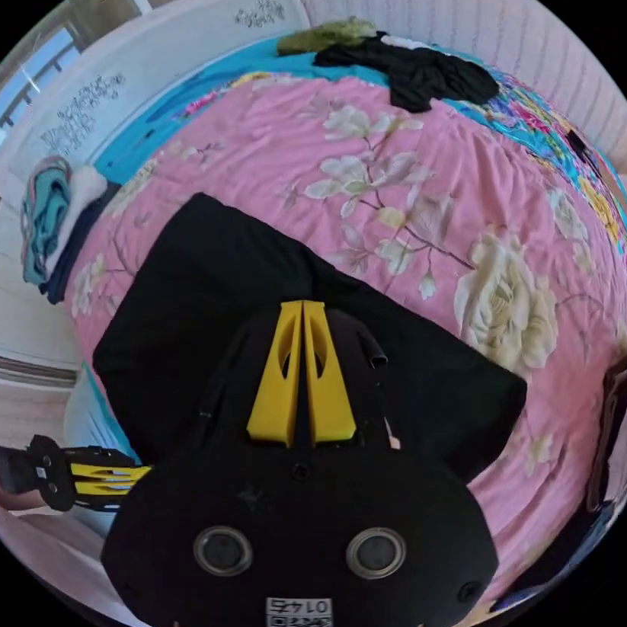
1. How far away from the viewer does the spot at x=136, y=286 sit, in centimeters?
Its depth is about 23.4 centimeters.
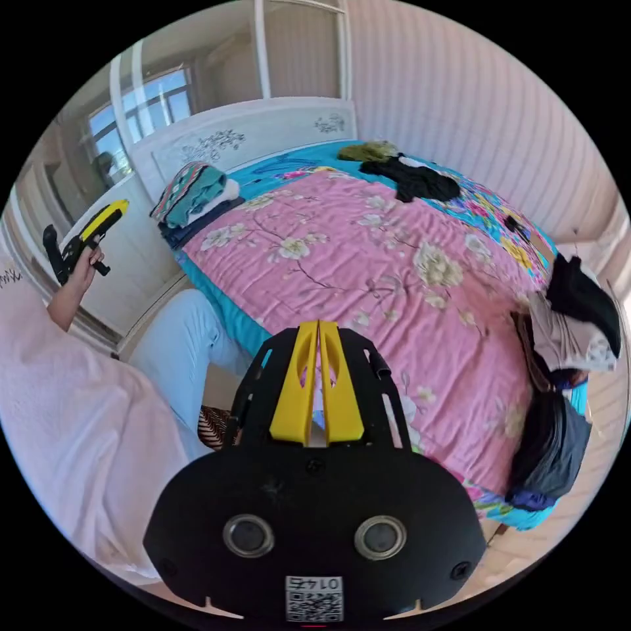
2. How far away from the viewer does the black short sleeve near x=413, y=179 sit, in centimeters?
Its depth is about 72.1 centimeters.
